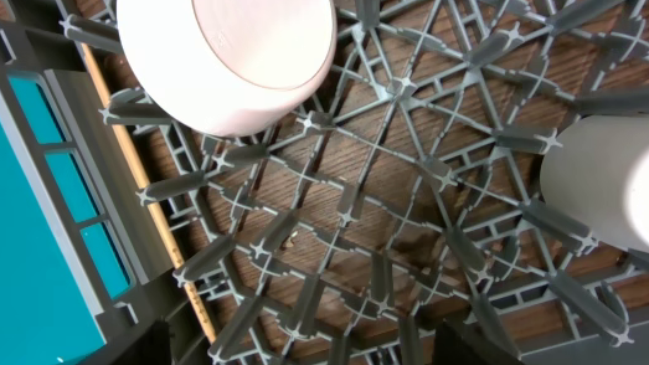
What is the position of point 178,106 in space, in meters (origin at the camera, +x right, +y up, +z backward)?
(-0.076, 0.039, -0.204)

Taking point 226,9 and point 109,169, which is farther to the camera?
point 109,169

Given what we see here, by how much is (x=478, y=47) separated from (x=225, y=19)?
14.3 centimetres

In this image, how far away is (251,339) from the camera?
32.0 cm

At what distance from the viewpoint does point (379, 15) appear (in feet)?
0.825

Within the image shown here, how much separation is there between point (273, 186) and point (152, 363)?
0.230 m

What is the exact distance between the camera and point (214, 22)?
179 millimetres

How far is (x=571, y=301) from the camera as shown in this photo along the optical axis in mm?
246

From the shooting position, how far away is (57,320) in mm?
351

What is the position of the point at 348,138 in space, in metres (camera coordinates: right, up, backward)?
(0.017, 0.032, -0.297)

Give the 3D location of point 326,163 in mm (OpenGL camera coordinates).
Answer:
(1, 14, -301)

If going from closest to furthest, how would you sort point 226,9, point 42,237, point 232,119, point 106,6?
point 226,9
point 232,119
point 106,6
point 42,237

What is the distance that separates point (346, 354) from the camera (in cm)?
29.7

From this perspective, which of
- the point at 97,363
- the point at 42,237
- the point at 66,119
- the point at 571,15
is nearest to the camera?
the point at 97,363

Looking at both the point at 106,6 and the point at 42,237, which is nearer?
the point at 106,6

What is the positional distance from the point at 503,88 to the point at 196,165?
0.736ft

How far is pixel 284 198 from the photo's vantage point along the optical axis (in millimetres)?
309

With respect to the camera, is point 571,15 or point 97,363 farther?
point 571,15

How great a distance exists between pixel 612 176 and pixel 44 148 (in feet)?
1.004

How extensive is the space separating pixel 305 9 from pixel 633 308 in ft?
0.974

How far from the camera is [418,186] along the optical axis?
291mm

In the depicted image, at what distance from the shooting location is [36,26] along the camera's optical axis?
27.1 cm

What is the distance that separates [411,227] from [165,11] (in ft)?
0.700
